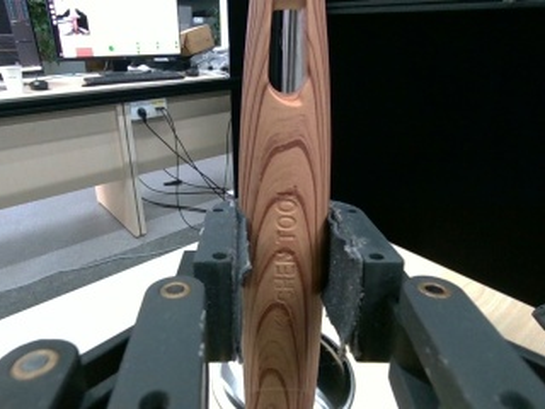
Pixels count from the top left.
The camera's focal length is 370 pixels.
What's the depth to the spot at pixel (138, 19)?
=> 1.66 m
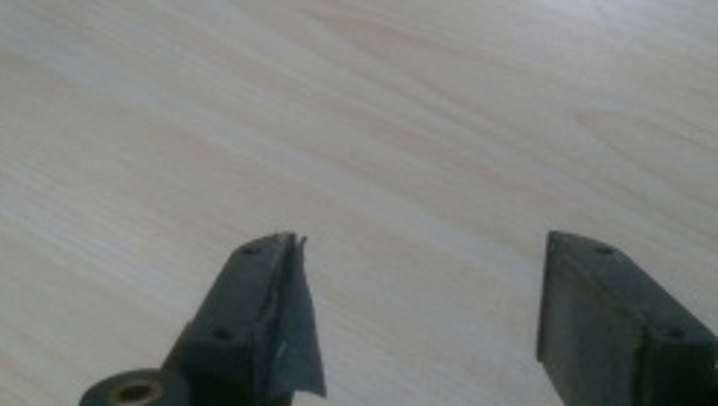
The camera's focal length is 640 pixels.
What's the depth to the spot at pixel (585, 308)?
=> 0.08 m
